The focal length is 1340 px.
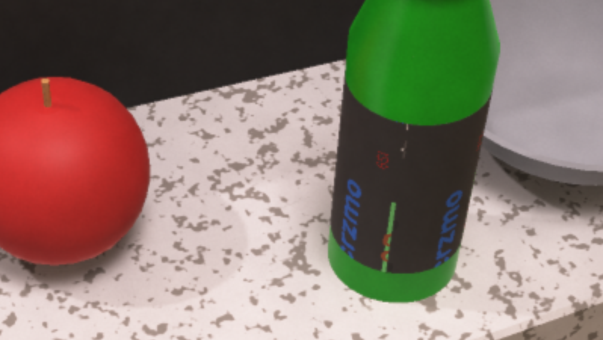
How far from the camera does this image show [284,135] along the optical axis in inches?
20.16

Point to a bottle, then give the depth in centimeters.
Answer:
[414,102], 39.3 centimeters

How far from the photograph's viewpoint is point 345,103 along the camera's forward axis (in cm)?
41.5

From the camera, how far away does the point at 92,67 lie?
0.499 m

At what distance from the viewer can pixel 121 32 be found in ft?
1.617

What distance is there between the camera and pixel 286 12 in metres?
0.517

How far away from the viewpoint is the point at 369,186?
42.2cm

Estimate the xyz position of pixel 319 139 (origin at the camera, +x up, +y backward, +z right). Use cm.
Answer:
(1.1, -51.1, 0.7)

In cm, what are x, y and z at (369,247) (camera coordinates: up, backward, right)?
(-2.5, -43.9, 2.2)

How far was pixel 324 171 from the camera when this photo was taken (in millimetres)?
499

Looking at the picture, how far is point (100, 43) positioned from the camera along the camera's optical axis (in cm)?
49.2
